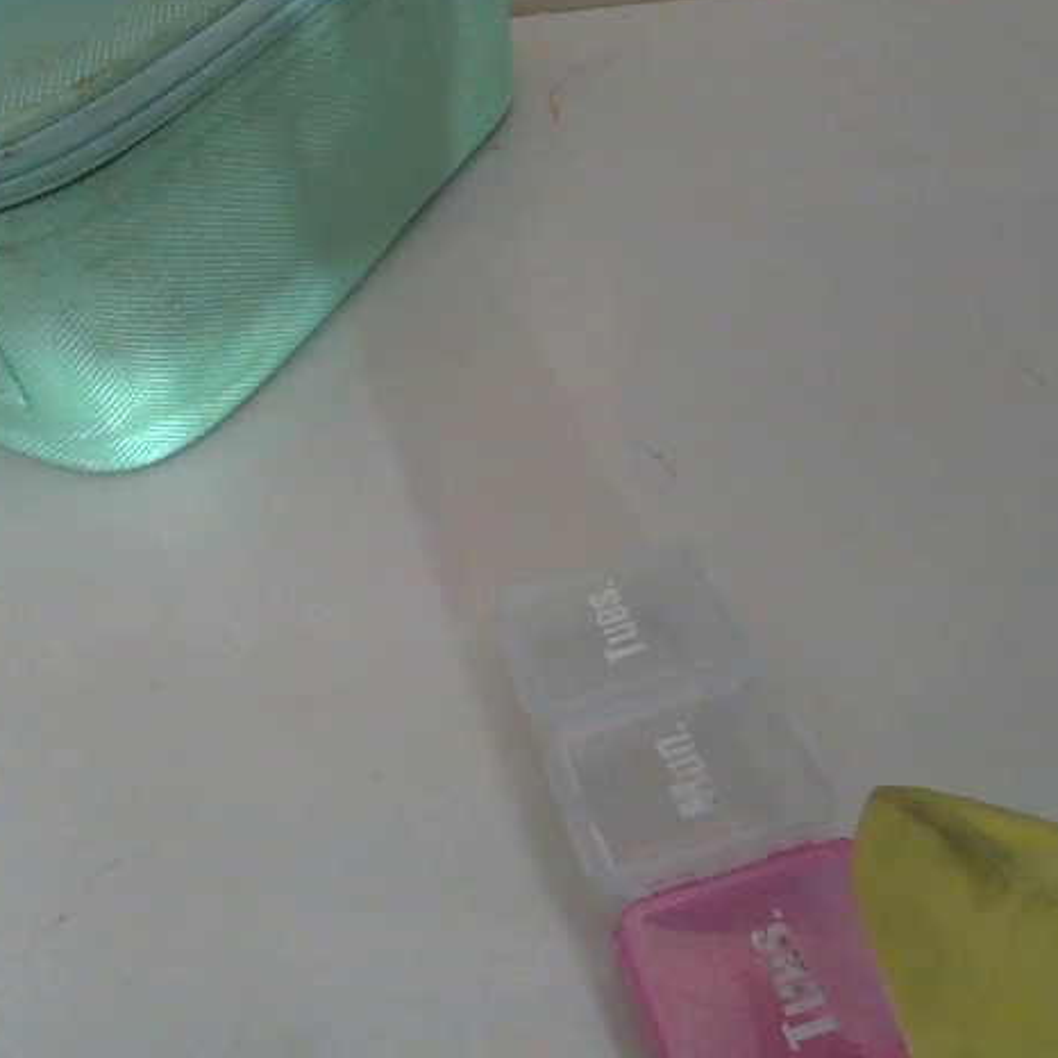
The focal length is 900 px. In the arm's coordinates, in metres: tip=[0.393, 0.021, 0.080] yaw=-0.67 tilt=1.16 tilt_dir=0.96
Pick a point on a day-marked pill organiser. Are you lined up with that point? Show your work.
Day-marked pill organiser: pixel (677, 786)
Going straight down, the gripper lands at: (464, 978)
Offset right in the picture ≈ 0.037 m
Offset up in the picture ≈ 0.023 m
Picture right, in the arm's axes = (cos(yaw), sin(yaw)) = (cos(-0.67), sin(-0.67)) = (0.784, -0.621)
Picture up, in the arm's axes = (-sin(yaw), cos(yaw)) = (0.621, 0.784)
Move = offset right × picture right + offset up × picture up = 0.037 × (0.784, -0.621) + 0.023 × (0.621, 0.784) = (0.043, -0.005) m
New position = tip + move = (0.393, 0.021) + (0.043, -0.005) = (0.436, 0.016) m
Distance to move = √(0.043² + (-0.005)²) = 0.043 m
Lined up (within 0.02 m)? 0.043 ≥ 0.02, so no
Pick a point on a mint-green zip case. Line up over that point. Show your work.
Mint-green zip case: pixel (107, 221)
Going straight down, the gripper lands at: (464, 978)
Offset right in the picture ≈ -0.061 m
Offset up in the picture ≈ 0.124 m
Picture right, in the arm's axes = (cos(yaw), sin(yaw)) = (cos(-0.67), sin(-0.67)) = (0.784, -0.621)
Picture up, in the arm's axes = (-sin(yaw), cos(yaw)) = (0.621, 0.784)
Move = offset right × picture right + offset up × picture up = -0.061 × (0.784, -0.621) + 0.124 × (0.621, 0.784) = (0.029, 0.135) m
New position = tip + move = (0.393, 0.021) + (0.029, 0.135) = (0.422, 0.156) m
Distance to move = √(0.029² + 0.135²) = 0.138 m
Already lined up (within 0.02 m)? 0.138 ≥ 0.02, so no
